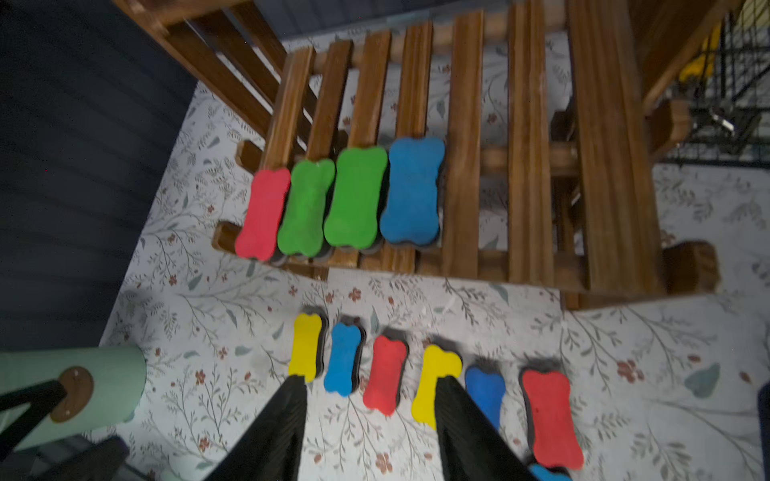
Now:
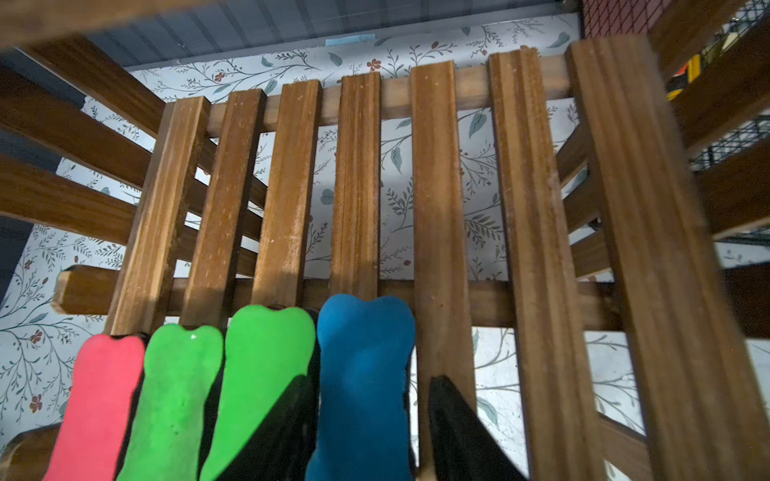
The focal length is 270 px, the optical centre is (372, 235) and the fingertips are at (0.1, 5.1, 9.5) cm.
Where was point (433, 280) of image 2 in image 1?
[458, 139]
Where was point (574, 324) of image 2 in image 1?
[543, 157]
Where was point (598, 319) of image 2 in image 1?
[564, 162]
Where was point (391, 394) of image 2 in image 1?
[429, 180]
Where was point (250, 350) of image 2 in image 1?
[350, 168]
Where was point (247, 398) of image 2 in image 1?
[349, 189]
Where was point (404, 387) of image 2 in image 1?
[436, 178]
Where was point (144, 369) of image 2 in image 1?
[291, 182]
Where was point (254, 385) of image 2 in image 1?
[353, 183]
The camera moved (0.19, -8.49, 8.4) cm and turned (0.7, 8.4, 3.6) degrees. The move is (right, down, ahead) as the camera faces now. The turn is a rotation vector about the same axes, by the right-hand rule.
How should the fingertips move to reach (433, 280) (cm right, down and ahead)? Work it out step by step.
In image 1: (458, 139)
Lens distortion: small, but non-square pixels can throw off triangulation
Estimated depth ≈ 12.1 cm
Right of the camera = (x - centre x) × depth / focal length = (433 - 372) × 12.1 / 270 = 2.7 cm
Down from the camera = (y - centre y) × depth / focal length = (280 - 235) × 12.1 / 270 = 2.0 cm
From the fingertips = (right, down, depth) - fingertips = (2.7, 2.0, 12.1) - (0.1, 5.1, 9.5) = (2.6, -3.1, 2.6) cm
Between the fingers? no
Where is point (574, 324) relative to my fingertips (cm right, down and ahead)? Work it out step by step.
In image 1: (543, 157)
Lens distortion: small
With the camera's turn undone = (543, 157) rotated by (-0.7, -8.4, -3.6) degrees = (487, 158)
Disparity in y = 158 - 324 = -166 px
Pixels from centre = 158 - 235 = -77 px
Depth = (focal length × move down - pixels from centre × move ahead) / disparity = (270 × (-8.49) - (-77) × 8.4) / (-166) = (-2292.3 - (-646.8)) / (-166) = -1645.5 / (-166) = 9.9 cm
Right of the camera ≈ 7.4 cm
Down from the camera ≈ 3.1 cm
From the fingertips = (right, down, depth) - fingertips = (7.4, 3.1, 9.9) - (0.1, 5.1, 9.5) = (7.3, -2.0, 0.4) cm
Between the fingers? no
